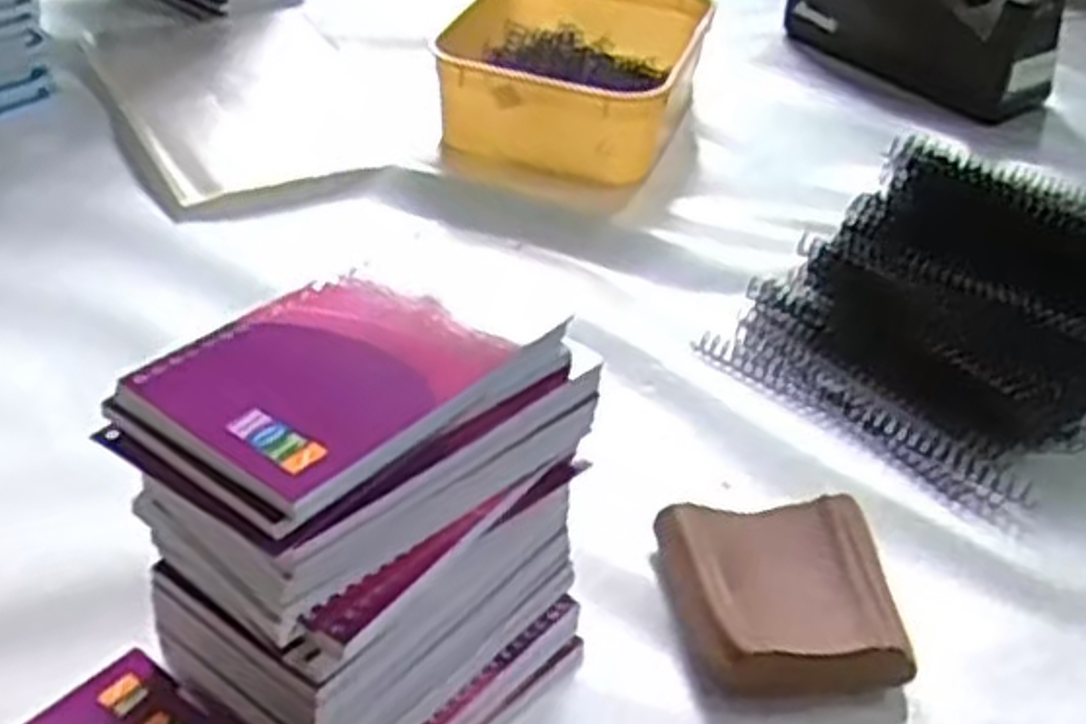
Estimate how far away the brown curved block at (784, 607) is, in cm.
48.9
